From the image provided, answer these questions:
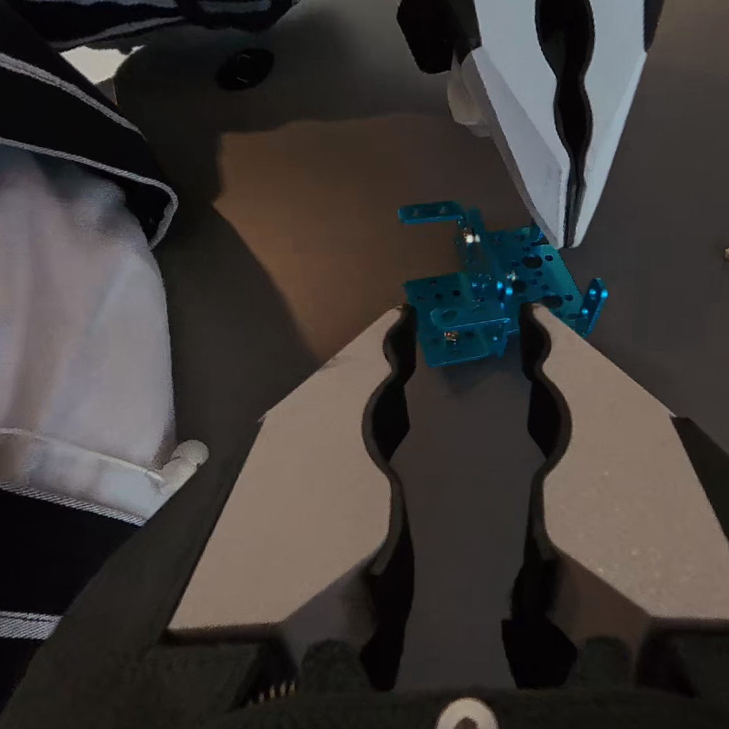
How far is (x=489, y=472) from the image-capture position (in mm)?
181

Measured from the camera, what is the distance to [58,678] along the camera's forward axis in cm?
6.7

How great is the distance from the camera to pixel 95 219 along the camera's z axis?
0.728 feet

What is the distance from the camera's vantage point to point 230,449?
0.311 ft

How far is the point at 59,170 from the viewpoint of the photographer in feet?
0.73

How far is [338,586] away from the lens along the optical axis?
0.07 metres

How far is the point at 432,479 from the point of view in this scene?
7.40 inches

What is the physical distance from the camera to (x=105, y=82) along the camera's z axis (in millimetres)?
370

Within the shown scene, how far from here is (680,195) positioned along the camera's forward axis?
19.7cm
